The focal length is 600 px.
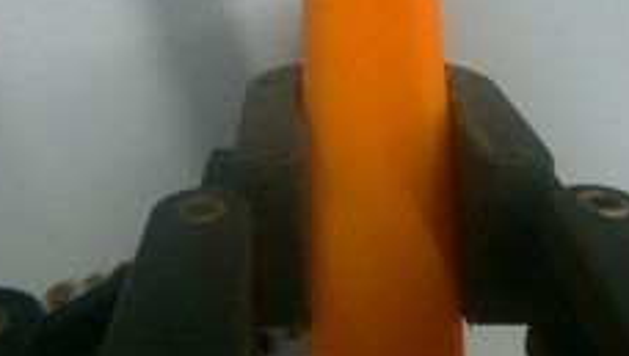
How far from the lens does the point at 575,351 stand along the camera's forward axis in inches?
2.71

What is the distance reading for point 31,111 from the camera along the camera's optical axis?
13.3 cm

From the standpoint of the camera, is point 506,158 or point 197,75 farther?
point 197,75

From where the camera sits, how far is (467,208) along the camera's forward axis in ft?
0.27

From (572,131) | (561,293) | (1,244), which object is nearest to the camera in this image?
(561,293)

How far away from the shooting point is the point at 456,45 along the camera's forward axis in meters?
0.18

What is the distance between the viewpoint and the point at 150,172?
140 millimetres

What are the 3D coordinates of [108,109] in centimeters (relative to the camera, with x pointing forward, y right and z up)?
(13.9, -4.8, 1.6)

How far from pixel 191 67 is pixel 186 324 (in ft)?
0.33

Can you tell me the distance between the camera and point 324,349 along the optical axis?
0.278ft

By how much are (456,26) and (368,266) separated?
4.58 inches

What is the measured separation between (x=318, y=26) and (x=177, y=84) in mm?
70

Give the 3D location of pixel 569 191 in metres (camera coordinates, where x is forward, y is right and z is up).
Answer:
(0.075, 0.032, -0.002)

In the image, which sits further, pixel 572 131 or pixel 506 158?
pixel 572 131

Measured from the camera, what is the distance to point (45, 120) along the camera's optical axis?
134 mm

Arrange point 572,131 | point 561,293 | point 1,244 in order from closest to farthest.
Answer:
point 561,293, point 1,244, point 572,131

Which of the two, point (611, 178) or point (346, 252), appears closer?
point (346, 252)

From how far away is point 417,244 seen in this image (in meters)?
0.08

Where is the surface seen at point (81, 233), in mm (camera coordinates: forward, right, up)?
(133, -51, -12)

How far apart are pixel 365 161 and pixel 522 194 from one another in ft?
0.07

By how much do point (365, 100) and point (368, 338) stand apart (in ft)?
0.10

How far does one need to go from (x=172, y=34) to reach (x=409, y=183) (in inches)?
3.46

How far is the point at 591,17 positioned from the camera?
7.74 inches
